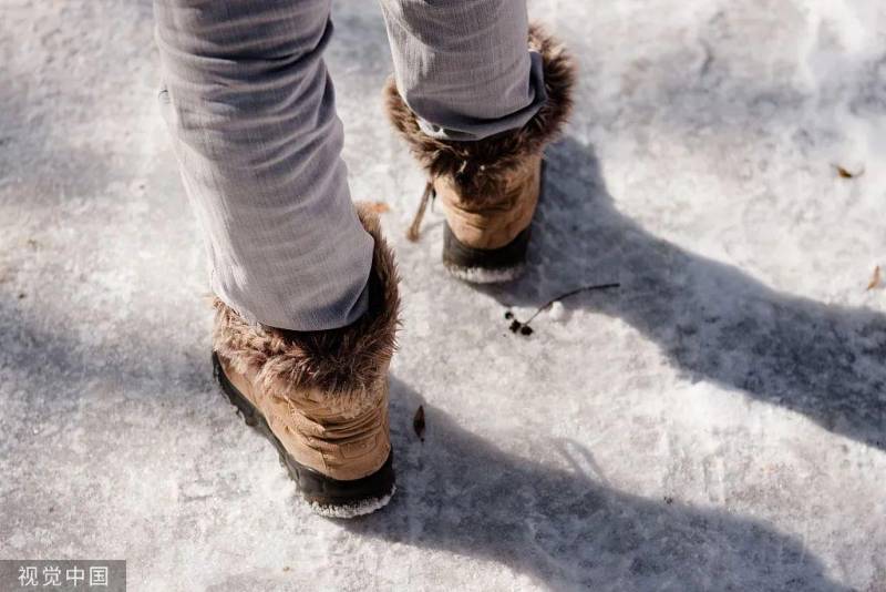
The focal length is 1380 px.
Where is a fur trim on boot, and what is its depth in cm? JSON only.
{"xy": [323, 350], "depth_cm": 108.4}
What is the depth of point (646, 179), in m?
1.440
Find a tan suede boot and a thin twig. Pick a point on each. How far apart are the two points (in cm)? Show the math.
Tan suede boot: pixel (321, 394), depth ≈ 109.5 cm
Thin twig: pixel (549, 303), depth ≈ 136.3 cm
Offset in the image plane ≈ 21.4 cm
Depth offset = 136.3 - 109.5 = 26.8 cm
Straight-line distance = √(offset in the image plane² + depth offset²) = √(21.4² + 26.8²) = 34.3 cm
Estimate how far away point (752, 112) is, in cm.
147.9
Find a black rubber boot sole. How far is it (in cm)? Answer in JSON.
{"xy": [312, 479], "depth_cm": 120.9}
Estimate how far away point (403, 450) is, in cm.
128.0
